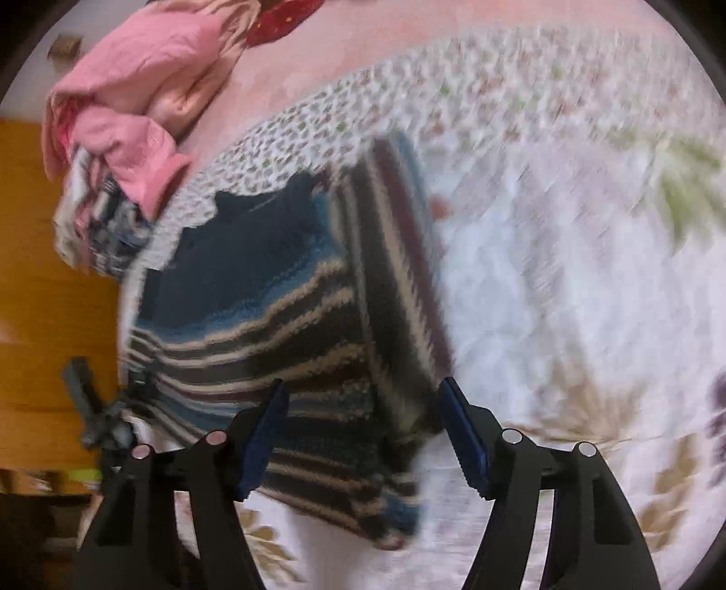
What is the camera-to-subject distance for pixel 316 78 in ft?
0.829

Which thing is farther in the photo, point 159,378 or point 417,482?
point 159,378

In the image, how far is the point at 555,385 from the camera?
11.6 centimetres

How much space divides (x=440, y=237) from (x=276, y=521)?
11.21 inches

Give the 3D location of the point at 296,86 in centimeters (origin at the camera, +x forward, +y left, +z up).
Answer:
(27.0, 8.6, 29.2)

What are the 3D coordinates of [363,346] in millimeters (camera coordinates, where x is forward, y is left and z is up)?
(142, 0, -19)

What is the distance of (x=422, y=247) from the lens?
129 millimetres

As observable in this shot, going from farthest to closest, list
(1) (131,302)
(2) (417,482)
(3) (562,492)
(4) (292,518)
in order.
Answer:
1. (1) (131,302)
2. (4) (292,518)
3. (2) (417,482)
4. (3) (562,492)

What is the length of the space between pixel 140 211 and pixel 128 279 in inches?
9.39

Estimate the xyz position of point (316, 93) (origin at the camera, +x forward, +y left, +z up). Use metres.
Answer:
(0.244, 0.053, 0.247)

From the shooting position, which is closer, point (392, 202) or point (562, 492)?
point (562, 492)

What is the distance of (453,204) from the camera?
0.155 meters

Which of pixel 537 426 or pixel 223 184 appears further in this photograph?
pixel 223 184

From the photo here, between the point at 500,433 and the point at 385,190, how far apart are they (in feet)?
0.397

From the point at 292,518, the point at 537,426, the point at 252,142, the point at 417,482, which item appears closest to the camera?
the point at 537,426

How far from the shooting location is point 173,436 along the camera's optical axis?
0.306m

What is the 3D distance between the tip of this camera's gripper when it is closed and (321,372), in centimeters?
3.9

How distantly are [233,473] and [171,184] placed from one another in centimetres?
56.9

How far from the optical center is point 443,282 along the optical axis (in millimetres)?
155

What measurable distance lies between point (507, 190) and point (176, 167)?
21.60 inches

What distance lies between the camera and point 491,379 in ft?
0.443

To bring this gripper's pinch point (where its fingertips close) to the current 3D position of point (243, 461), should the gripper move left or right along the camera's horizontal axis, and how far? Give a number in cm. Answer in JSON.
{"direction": "left", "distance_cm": 3.6}

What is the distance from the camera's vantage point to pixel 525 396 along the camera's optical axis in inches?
4.87

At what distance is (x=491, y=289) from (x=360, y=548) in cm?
20.4

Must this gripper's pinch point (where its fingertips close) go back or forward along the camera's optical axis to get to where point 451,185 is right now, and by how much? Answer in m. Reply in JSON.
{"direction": "forward", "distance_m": 0.027}

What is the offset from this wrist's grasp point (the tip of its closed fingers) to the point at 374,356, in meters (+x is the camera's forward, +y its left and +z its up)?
(0.010, -0.005, 0.013)

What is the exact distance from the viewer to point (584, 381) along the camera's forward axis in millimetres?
107
